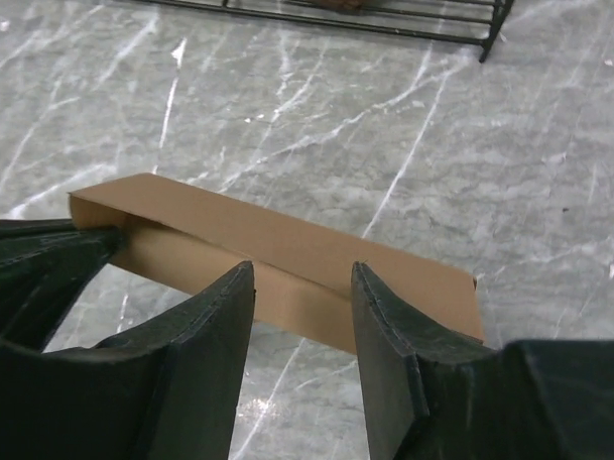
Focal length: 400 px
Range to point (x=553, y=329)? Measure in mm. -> Roughly 257mm
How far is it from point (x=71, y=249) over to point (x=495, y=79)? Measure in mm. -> Roughly 298mm
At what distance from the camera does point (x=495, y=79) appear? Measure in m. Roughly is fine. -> Roughly 0.29m
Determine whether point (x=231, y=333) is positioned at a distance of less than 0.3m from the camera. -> Yes
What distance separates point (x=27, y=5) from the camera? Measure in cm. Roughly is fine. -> Roughly 37cm
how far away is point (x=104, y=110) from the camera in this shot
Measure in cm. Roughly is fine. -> Roughly 33cm
